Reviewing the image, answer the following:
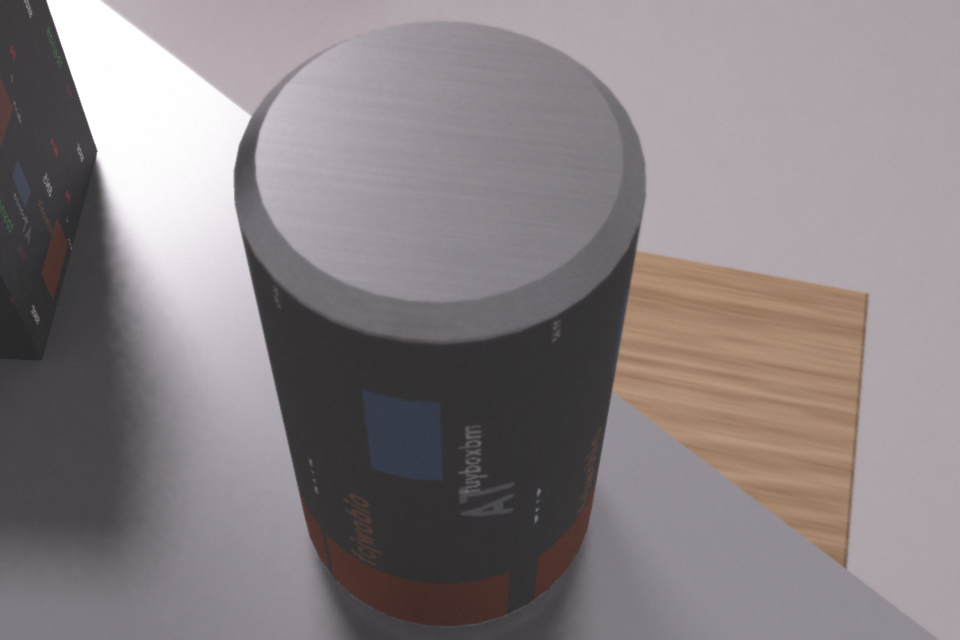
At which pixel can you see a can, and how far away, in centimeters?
(442, 306), 20.0 centimeters

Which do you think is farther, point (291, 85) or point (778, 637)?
point (778, 637)

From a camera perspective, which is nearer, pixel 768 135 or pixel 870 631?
pixel 870 631

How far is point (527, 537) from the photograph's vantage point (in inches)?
10.53

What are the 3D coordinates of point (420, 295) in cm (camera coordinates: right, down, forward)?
(-0.9, -0.4, 20.0)

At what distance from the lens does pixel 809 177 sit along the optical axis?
6.132 feet

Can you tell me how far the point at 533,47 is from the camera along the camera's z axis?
229 millimetres

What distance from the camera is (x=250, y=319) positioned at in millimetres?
345

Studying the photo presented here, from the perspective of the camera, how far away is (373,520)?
25.8 cm

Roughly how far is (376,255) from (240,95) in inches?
70.74

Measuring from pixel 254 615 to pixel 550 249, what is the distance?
0.446ft

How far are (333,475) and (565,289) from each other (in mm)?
70

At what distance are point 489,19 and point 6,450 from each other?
1.780 metres

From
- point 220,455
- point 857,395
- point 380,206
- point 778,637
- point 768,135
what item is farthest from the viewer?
point 768,135

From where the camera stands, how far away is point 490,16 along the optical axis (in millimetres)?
2037

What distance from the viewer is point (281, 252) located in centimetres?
20.6

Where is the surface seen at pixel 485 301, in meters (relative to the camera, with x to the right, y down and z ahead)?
(0.001, -0.003, 0.200)

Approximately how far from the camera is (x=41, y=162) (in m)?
0.329
